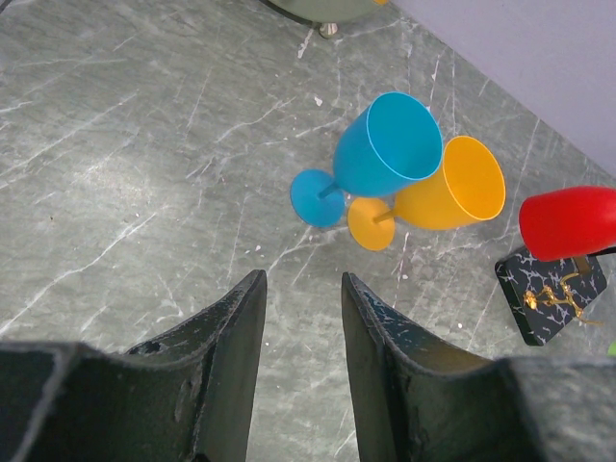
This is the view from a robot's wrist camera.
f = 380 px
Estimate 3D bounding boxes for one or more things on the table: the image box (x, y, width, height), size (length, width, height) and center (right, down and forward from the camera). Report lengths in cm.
- blue plastic goblet: [291, 91, 152, 136]; [8.5, 8.0, 16.4]; [4.9, -6.2, 39.3] cm

